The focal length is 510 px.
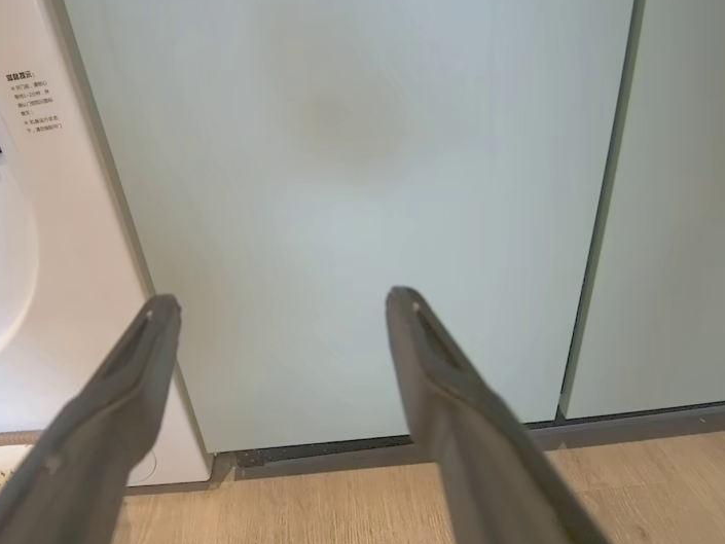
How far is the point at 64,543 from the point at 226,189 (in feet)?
1.23

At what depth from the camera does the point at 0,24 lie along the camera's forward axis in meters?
0.31

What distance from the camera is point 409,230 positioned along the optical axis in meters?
0.46

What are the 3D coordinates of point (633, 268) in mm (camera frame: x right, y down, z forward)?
(257, -4, 524)

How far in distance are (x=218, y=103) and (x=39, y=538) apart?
14.28 inches

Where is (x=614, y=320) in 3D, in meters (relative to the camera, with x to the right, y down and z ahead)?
(0.253, 0.048, 0.559)

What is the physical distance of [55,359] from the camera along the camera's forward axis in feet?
1.60

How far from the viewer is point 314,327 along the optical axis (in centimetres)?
50.9

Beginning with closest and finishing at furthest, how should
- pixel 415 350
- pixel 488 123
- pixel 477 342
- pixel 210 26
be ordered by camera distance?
pixel 415 350 < pixel 210 26 < pixel 488 123 < pixel 477 342

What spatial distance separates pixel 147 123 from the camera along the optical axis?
0.37 metres

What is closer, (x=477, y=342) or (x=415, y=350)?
(x=415, y=350)

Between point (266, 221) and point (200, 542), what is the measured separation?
1.345 feet

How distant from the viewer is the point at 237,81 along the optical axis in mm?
367

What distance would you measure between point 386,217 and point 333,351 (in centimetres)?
16.0

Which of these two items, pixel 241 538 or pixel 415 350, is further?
pixel 241 538

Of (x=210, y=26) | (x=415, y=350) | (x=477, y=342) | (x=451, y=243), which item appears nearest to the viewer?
(x=415, y=350)

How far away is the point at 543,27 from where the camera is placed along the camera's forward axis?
38.6cm

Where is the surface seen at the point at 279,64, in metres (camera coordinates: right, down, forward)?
(-0.062, -0.156, 0.366)

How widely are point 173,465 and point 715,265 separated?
0.62 meters

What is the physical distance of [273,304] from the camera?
488mm

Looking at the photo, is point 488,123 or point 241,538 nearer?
point 488,123

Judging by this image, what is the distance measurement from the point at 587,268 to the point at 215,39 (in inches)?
15.80

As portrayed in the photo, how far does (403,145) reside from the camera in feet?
1.37
